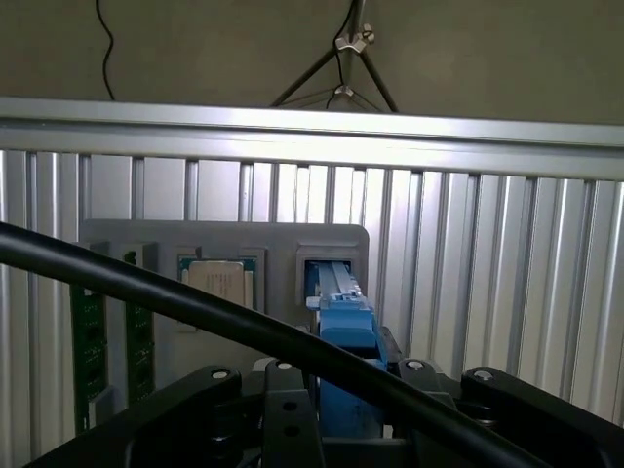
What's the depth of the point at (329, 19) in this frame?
About 107.6cm.

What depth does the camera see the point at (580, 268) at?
About 27.2cm.

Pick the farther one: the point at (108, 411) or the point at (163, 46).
The point at (163, 46).

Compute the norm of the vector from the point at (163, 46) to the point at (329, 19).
About 47.8cm.

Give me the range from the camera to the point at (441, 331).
About 27.7cm.

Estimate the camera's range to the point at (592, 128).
About 26.4cm.

